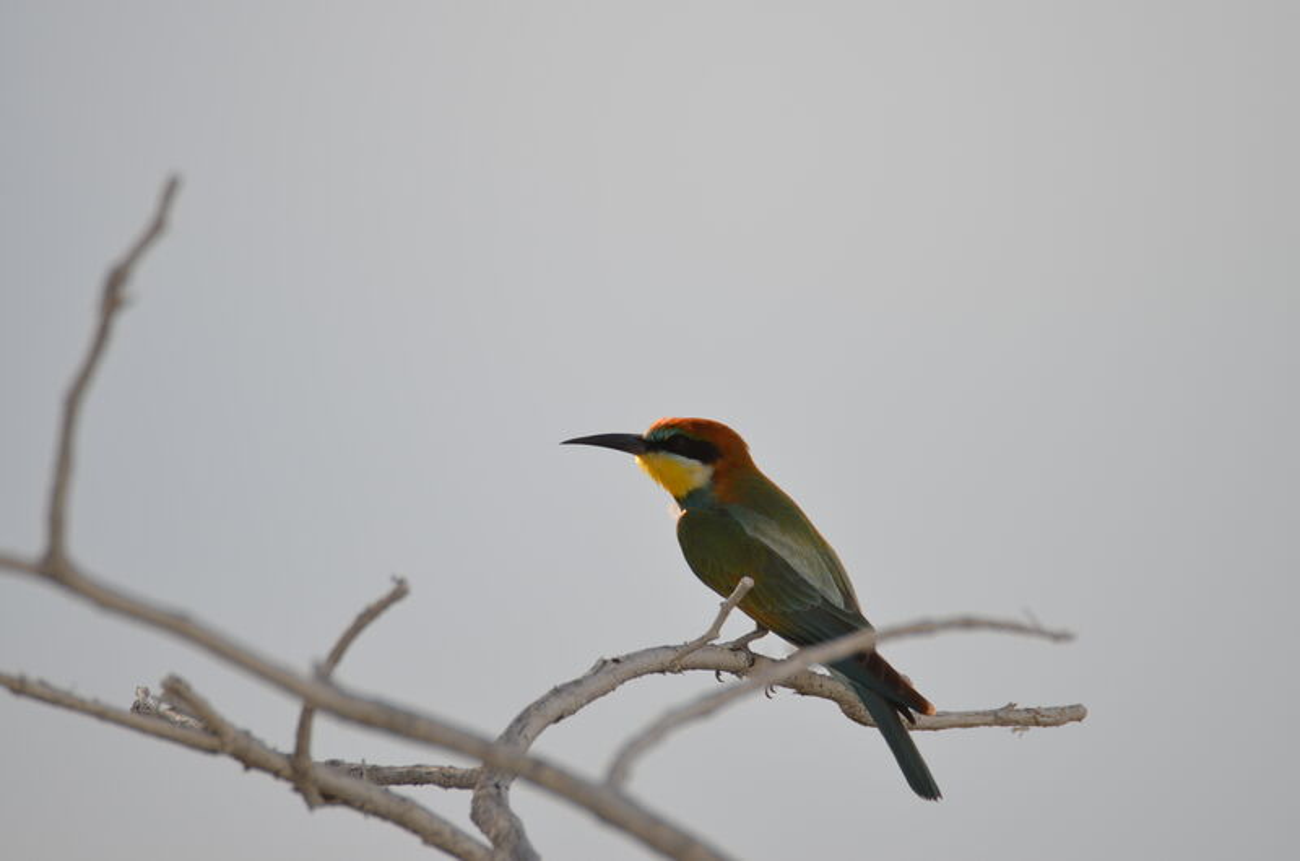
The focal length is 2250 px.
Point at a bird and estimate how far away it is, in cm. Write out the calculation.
Pixel: (774, 564)
Edge pixels: (654, 424), (940, 795)
Span in pixels = √((940 − 654)² + (795 − 424)²) = 468 px
Physical span ≈ 22.0 cm
Distance = focal length × physical span / span in pixels = 2250 × 22.0 / 468 = 105.8 cm
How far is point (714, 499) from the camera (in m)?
1.091
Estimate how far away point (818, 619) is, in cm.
100.6
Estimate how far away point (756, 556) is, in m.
1.040
